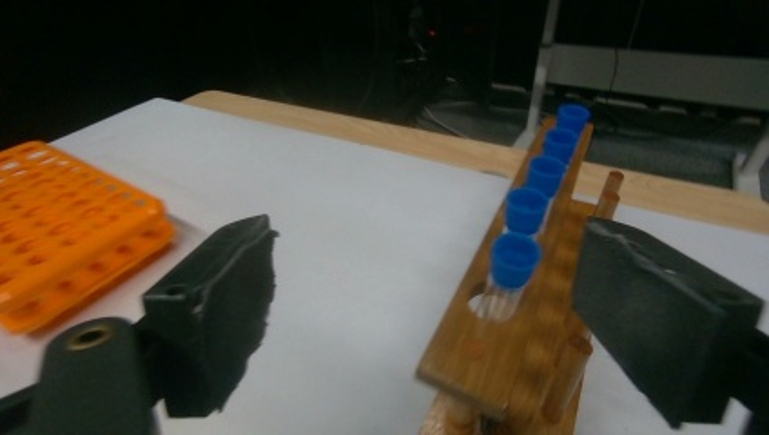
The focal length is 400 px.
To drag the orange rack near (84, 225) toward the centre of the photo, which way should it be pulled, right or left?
Right.
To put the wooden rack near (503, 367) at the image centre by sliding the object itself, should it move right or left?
Left.
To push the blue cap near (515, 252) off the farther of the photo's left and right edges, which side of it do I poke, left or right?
Right.
